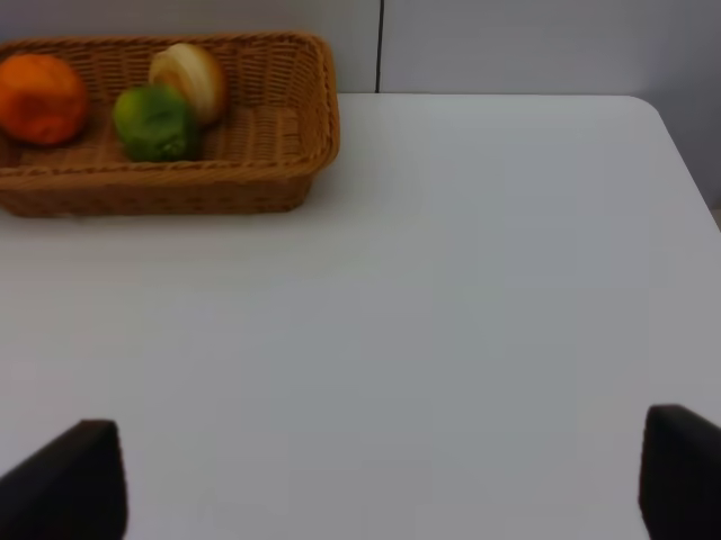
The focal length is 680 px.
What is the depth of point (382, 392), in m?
0.440
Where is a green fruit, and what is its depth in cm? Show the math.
Pixel: (156, 124)
Opposite edges: (115, 128), (195, 120)
Apparent size = √((195 − 115)² + (128 − 120)²) = 80 px
Physical size ≈ 6.0 cm
Depth = focal length × physical size ÷ apparent size = 680 × 6.0 ÷ 80 = 51.0 cm
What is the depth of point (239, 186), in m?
0.509
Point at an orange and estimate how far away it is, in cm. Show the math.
Pixel: (43, 95)
Opposite edges: (43, 55), (43, 144)
Apparent size = 144 − 55 = 89 px
Physical size ≈ 7.0 cm
Depth = focal length × physical size ÷ apparent size = 680 × 7.0 ÷ 89 = 53.5 cm
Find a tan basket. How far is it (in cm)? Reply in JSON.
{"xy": [276, 137], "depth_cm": 61.1}
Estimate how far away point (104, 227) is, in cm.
54.2
